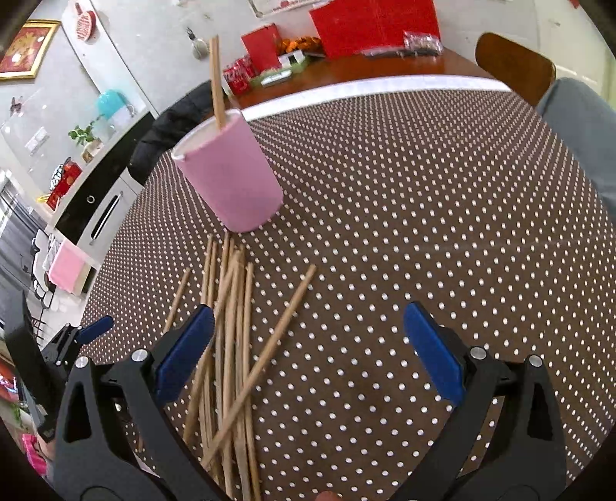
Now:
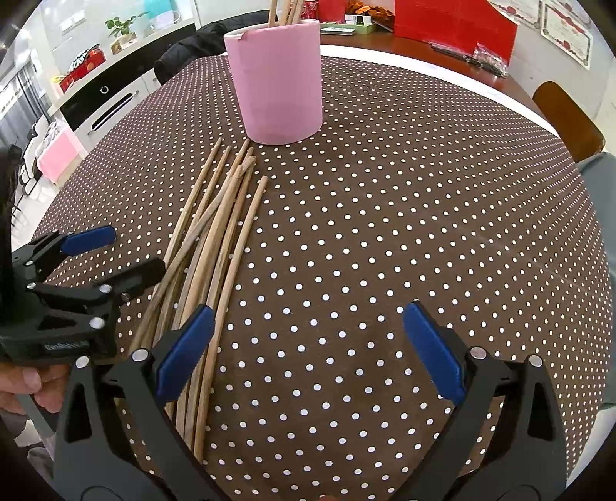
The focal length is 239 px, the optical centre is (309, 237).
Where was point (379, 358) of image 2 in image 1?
[375, 383]
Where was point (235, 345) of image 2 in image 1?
[265, 401]
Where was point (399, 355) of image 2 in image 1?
[391, 376]
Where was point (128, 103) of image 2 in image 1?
[117, 205]
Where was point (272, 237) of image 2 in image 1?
[269, 313]
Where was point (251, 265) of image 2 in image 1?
[260, 338]
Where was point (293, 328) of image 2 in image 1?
[303, 378]
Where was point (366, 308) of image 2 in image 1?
[354, 347]
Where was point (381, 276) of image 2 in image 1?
[361, 318]
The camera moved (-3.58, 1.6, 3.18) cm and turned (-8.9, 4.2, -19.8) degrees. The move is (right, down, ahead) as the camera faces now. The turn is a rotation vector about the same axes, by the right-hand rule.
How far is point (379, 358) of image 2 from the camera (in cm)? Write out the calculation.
In image 1: (375, 383)
Lens distortion: too large to triangulate
Depth by eye ≈ 11.3 cm
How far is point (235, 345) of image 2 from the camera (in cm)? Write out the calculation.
In image 1: (265, 401)
Lens distortion: too large to triangulate
Depth by eye ≈ 12.1 cm
